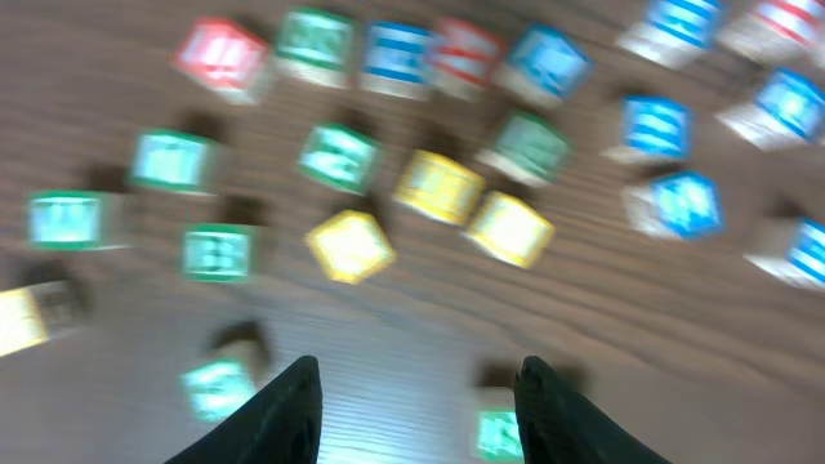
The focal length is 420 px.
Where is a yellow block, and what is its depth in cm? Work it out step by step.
Position in the image: (440, 187)
Endpoints: (426, 214), (453, 161)
Size in pixels = sqrt((453 - 426)**2 + (214 - 161)**2) = 59 px
Real size ~ 3.3 cm
Depth = focal length * real size / size in pixels = 420 * 3.3 / 59 = 23.5 cm
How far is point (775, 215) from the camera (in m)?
0.284
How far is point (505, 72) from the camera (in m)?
0.253
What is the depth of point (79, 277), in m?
0.245
